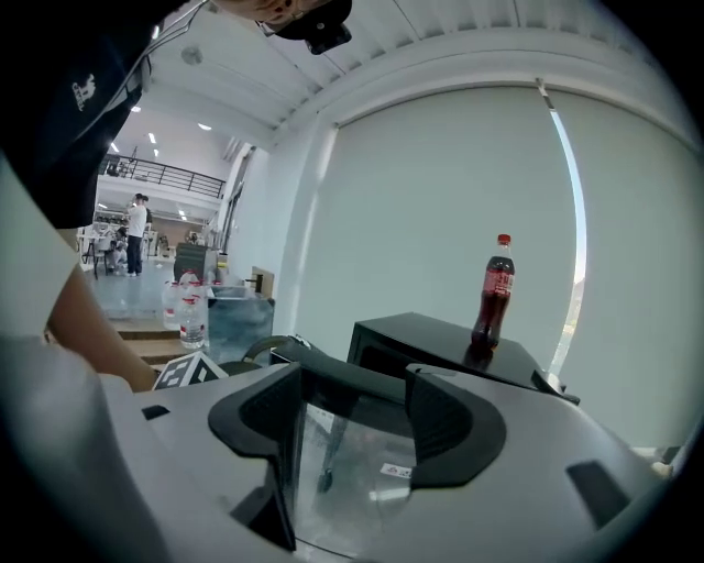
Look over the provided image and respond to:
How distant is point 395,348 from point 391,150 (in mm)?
1195

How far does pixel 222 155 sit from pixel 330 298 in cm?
764.0

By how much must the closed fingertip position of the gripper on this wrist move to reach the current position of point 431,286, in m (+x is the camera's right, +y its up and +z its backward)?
(0.383, 0.041, -0.646)

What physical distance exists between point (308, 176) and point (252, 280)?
102.6cm

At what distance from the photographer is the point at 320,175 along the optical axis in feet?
4.320

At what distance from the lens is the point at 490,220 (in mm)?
587

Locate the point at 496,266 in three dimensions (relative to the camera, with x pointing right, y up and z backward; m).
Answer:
(0.280, 0.034, -0.264)

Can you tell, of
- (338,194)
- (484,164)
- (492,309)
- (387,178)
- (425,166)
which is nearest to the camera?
(492,309)

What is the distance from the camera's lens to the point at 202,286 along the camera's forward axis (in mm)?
1309

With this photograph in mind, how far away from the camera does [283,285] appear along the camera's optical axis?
1.300 m

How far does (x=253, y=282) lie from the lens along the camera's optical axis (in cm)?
135.8

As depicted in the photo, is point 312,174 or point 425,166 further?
point 312,174

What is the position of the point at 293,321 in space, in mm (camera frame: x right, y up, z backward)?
(-542, -342, -1435)

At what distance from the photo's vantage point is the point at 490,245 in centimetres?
59.1

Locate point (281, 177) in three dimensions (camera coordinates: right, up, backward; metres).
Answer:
(-0.736, 1.088, -1.451)

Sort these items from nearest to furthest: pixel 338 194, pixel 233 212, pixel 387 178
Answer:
pixel 387 178
pixel 338 194
pixel 233 212

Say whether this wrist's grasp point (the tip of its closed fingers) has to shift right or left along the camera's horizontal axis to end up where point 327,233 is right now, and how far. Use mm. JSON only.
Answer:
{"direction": "left", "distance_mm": 191}

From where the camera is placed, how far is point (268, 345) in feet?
3.429

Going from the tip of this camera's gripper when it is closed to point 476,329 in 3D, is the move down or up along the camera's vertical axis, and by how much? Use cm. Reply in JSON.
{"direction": "down", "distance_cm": 4.0}

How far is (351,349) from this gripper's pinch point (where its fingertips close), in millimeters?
235

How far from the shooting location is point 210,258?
1.992m

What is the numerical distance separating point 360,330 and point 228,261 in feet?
11.022

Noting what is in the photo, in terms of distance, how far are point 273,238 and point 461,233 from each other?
142.9 centimetres

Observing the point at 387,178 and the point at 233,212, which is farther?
the point at 233,212

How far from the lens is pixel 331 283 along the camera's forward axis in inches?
46.13

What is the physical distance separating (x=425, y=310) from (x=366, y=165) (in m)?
1.033

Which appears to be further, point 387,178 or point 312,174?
point 312,174
